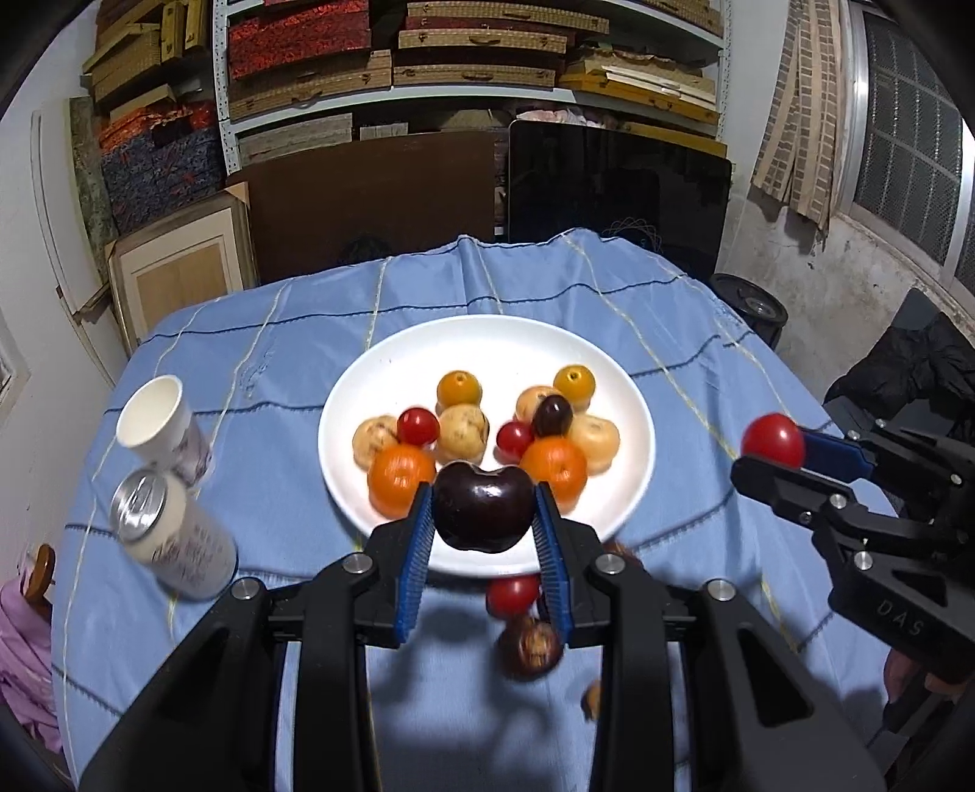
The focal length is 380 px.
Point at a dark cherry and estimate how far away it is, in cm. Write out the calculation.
Location: (553, 416)
Edges: (534, 417), (572, 413)
Size in the image = √((572 − 534)² + (417 − 413)²) = 38 px
Actual size ≈ 2.7 cm
Depth = focal length × actual size / size in the image = 380 × 2.7 / 38 = 27.0 cm
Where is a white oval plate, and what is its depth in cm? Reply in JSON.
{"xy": [512, 353], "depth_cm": 36.4}
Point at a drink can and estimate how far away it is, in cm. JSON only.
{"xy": [201, 565], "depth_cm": 17.4}
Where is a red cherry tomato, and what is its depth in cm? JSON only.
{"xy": [773, 435], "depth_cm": 11.2}
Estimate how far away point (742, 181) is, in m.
1.12
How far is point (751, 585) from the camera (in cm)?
19.9
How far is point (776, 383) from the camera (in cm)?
34.4
